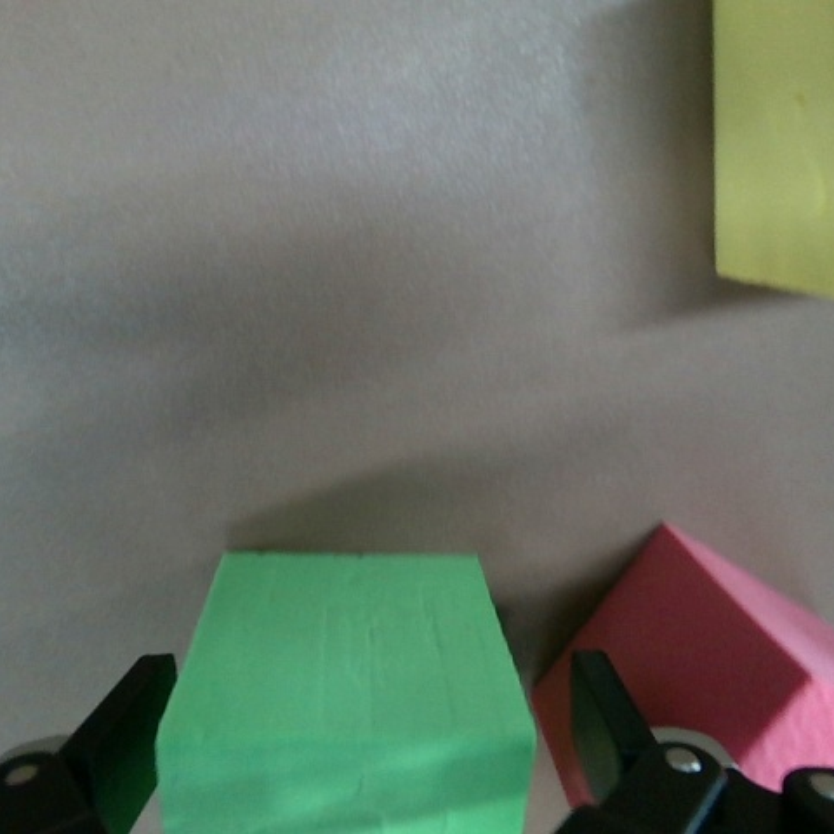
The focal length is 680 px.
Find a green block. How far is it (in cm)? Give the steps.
Location: (348, 702)
Edges: (174, 693), (522, 693)
Span in the image = 522 - 174 = 348 px
Physical span ≈ 6.0 cm
Depth = focal length * physical span / span in the image = 680 * 6.0 / 348 = 11.7 cm
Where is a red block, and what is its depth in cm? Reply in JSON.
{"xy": [721, 659], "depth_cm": 13.1}
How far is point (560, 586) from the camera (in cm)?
16.8
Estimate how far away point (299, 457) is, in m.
0.151
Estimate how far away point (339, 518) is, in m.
0.157
